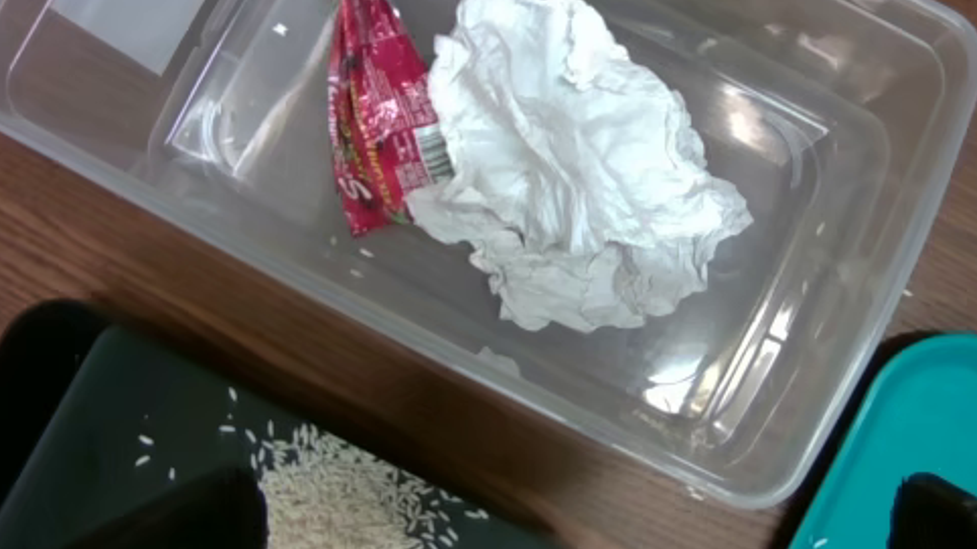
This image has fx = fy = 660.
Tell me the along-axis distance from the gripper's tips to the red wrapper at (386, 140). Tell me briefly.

22.4 cm or so.

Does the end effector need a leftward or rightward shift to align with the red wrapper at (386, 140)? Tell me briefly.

left

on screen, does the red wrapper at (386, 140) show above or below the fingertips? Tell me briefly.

The red wrapper at (386, 140) appears above the fingertips in the image.

